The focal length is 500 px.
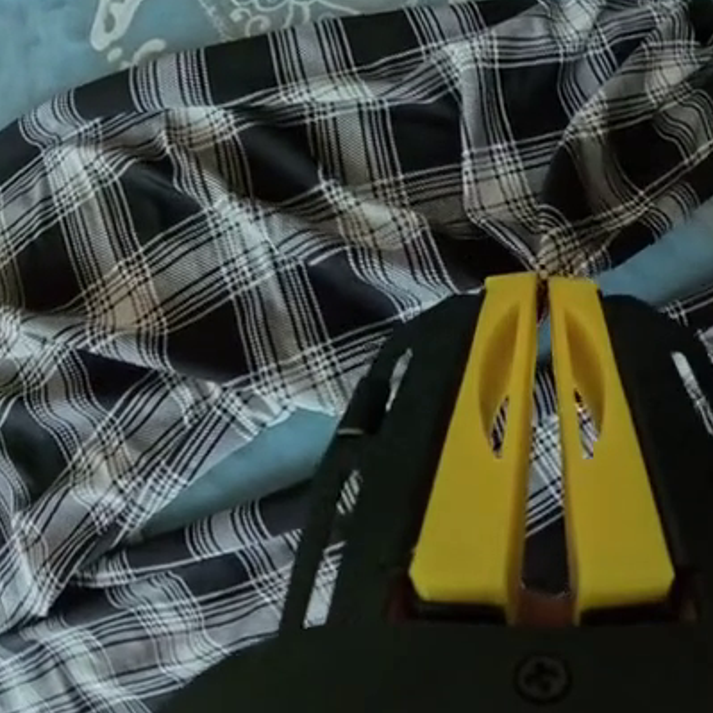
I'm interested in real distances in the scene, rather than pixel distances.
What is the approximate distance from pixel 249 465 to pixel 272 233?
0.145m

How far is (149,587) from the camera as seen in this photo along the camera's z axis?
32.8cm

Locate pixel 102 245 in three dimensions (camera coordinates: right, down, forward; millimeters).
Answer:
(-182, -70, 339)

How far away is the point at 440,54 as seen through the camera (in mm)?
318

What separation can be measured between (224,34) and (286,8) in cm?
5.2

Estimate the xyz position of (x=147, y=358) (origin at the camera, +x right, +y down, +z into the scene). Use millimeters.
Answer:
(-138, 3, 329)

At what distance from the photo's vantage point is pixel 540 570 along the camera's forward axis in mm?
283

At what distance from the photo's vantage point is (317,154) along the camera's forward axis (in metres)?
0.325

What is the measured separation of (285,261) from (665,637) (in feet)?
0.991

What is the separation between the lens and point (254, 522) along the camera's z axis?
0.318 metres

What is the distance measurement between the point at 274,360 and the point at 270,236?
77mm

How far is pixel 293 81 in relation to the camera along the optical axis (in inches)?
12.98

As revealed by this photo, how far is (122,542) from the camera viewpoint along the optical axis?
331 mm

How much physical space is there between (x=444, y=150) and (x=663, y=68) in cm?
19.6

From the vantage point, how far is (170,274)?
332mm

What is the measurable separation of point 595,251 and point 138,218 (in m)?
0.312

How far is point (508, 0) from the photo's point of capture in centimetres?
31.5

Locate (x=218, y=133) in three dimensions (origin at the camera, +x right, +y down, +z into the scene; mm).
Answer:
(-103, -147, 333)
